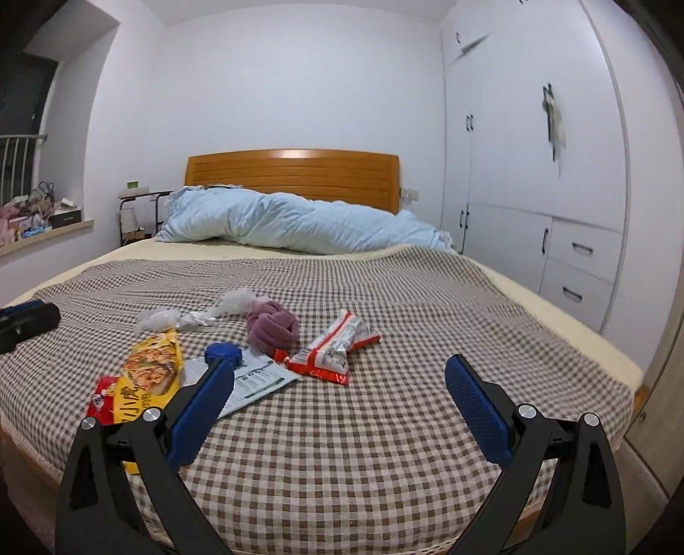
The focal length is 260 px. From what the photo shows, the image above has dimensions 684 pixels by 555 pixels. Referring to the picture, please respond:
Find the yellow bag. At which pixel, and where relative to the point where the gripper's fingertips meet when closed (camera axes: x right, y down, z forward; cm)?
(149, 375), offset (-20.7, 6.4, 8.8)

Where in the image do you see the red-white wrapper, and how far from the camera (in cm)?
[334,349], 32.5 cm

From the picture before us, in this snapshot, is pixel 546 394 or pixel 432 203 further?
pixel 432 203

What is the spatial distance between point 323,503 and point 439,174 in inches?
93.76

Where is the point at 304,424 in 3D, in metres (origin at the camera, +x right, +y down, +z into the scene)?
(-0.036, 0.142, 0.236)

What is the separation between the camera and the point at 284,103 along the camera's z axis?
70.27 inches

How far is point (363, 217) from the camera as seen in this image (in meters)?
1.002

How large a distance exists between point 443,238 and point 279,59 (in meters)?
2.114

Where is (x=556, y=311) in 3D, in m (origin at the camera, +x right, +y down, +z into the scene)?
(0.570, 0.075, 0.518)

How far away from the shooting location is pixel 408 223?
1.013 meters

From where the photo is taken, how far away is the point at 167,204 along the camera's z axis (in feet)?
4.149

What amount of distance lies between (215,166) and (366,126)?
4.197ft

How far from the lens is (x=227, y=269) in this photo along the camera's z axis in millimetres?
761

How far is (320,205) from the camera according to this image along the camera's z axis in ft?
3.471

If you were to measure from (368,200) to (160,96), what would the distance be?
2.276 meters

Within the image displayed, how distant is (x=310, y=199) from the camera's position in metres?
1.967

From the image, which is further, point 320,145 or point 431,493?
point 320,145

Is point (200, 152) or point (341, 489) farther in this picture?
point (200, 152)

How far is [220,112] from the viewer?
1738 millimetres
